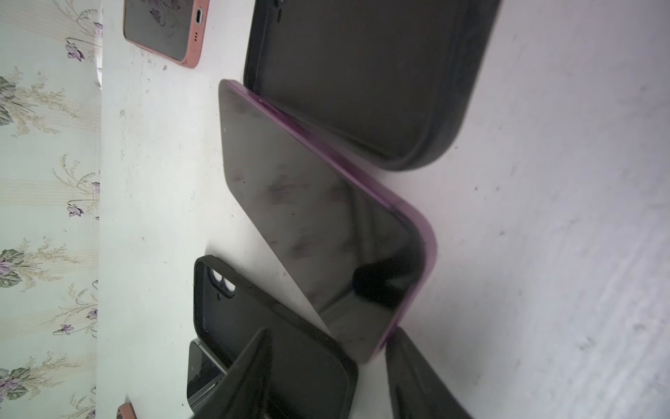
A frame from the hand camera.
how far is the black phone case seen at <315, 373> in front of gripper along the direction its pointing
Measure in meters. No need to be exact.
0.02 m forward.
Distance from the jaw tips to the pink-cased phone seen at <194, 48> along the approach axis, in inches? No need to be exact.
6 in ahead.
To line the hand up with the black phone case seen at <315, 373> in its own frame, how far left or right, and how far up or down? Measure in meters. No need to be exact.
Move 0.01 m left and 0.06 m down.
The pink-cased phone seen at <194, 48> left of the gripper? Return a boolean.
true
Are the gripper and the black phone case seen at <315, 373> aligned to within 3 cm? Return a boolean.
false
